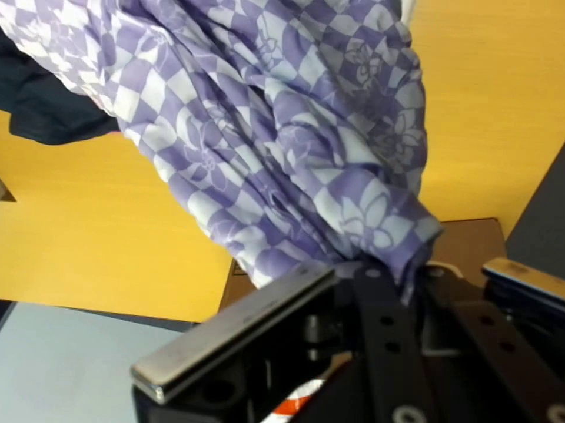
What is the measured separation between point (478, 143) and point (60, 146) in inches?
25.53

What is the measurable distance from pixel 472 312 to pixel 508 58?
1.581ft

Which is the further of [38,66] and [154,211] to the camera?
[154,211]

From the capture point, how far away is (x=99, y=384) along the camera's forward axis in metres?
2.61

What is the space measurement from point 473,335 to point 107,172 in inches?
29.65

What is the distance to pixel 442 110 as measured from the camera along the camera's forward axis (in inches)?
21.69

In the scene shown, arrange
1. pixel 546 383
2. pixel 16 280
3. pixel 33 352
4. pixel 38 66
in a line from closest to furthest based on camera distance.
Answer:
pixel 546 383 < pixel 38 66 < pixel 16 280 < pixel 33 352

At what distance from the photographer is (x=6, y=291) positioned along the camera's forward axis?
1.23 m

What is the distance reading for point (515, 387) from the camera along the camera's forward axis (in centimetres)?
7.5

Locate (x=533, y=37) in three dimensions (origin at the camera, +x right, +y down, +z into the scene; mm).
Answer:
(276, -191, 459)

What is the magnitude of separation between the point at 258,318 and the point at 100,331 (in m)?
3.01

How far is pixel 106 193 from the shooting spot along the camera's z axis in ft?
2.63

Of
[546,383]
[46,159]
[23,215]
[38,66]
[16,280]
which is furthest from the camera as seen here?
[16,280]

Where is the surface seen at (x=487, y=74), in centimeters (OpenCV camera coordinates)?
(24.5, -16.4, 50.1)

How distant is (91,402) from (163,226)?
2.18 m

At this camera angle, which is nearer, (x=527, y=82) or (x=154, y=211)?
(x=527, y=82)

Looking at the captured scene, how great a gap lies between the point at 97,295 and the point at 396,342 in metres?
1.19

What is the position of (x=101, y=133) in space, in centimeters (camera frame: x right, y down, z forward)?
(-22.1, -9.6, 54.6)

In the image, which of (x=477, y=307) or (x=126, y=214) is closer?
(x=477, y=307)

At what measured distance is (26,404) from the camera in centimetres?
246.0

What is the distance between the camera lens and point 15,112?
0.52m

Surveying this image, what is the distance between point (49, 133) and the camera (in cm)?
52.9

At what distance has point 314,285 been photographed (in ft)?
0.39
